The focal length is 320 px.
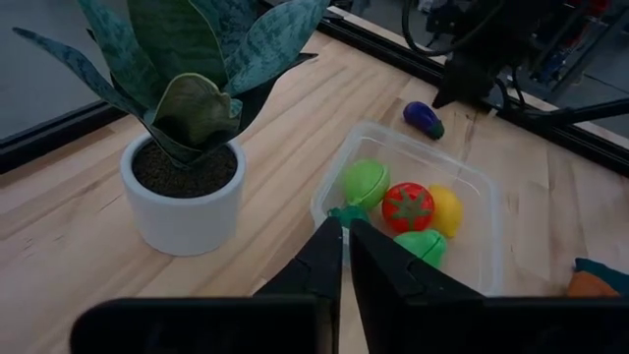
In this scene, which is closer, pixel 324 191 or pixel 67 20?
pixel 324 191

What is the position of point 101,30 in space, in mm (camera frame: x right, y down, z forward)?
(-120, -84, 176)

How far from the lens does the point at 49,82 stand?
1.56 m

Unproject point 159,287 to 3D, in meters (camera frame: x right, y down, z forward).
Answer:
(-0.130, 0.088, 0.261)

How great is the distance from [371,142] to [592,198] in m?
0.42

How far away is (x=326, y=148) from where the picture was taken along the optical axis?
43.8 centimetres

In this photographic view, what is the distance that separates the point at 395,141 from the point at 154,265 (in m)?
0.28

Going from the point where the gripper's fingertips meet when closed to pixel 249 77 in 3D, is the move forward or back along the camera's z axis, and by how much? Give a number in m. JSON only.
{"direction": "forward", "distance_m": 0.089}

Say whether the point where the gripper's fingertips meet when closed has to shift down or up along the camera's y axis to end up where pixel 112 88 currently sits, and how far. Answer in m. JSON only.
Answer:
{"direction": "up", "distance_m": 0.072}

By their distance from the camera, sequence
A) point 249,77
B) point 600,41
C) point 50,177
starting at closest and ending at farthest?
1. point 249,77
2. point 50,177
3. point 600,41

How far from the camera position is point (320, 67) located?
60.5cm

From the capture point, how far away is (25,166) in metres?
0.31

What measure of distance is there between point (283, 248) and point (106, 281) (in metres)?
0.15

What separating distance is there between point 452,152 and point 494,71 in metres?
0.15

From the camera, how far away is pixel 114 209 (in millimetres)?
300

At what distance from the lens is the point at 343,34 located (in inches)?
28.12

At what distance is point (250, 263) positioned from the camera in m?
0.30

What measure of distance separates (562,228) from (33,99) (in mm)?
1978

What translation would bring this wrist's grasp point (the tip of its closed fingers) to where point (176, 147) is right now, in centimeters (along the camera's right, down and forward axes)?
(-10.8, -4.2, 11.3)

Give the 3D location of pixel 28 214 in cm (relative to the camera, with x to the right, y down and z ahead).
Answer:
(-25.3, 3.0, 27.6)

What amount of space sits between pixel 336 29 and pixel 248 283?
628 mm

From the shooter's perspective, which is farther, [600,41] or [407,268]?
[600,41]

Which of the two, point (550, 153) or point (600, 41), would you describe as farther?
point (600, 41)

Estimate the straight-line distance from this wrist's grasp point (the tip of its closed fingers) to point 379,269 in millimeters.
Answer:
39

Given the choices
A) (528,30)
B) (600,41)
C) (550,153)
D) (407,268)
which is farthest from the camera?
(600,41)

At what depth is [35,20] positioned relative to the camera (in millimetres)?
2069

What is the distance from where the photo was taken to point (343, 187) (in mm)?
345
